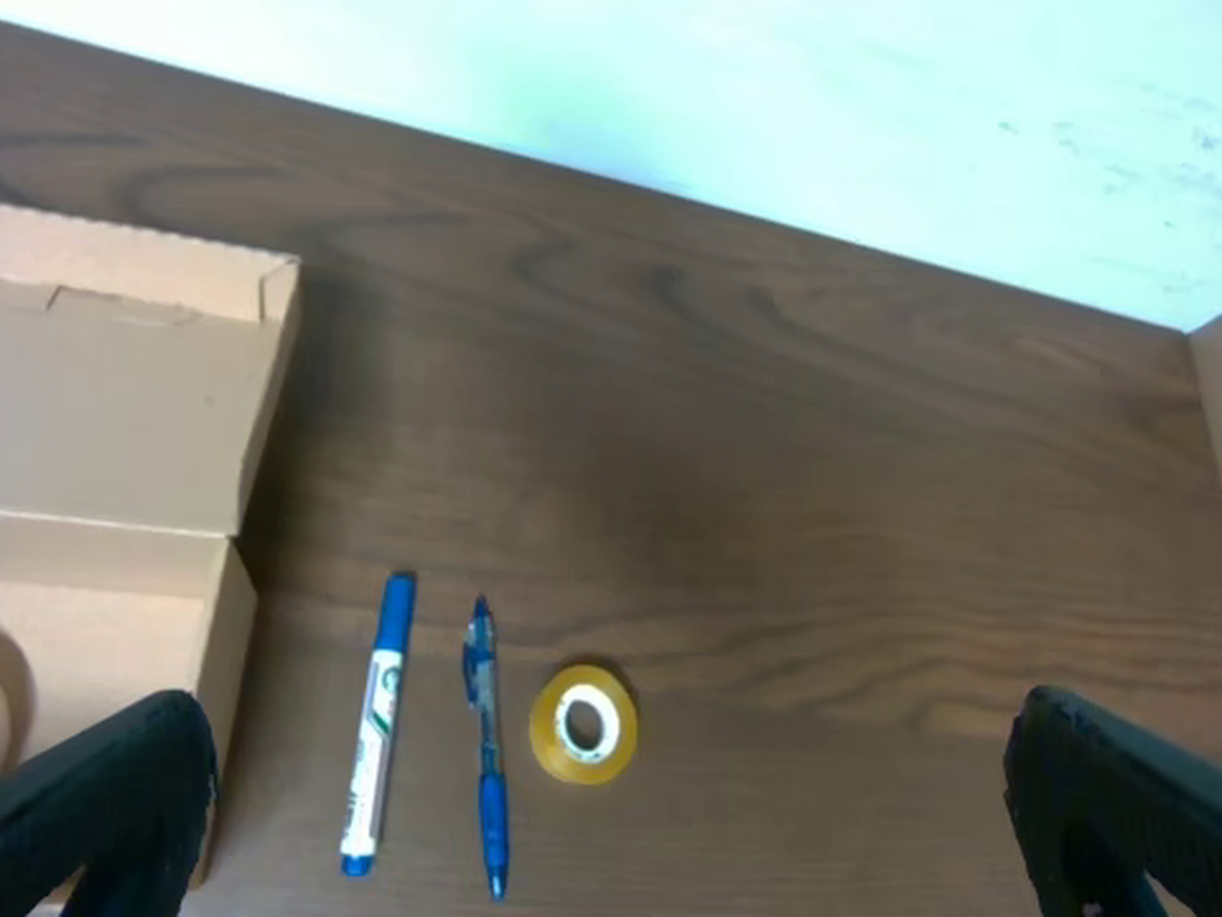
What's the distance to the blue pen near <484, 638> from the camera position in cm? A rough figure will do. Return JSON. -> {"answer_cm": 44}
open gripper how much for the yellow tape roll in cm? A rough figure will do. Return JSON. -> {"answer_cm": 5}
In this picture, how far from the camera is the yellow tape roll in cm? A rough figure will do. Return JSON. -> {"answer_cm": 43}
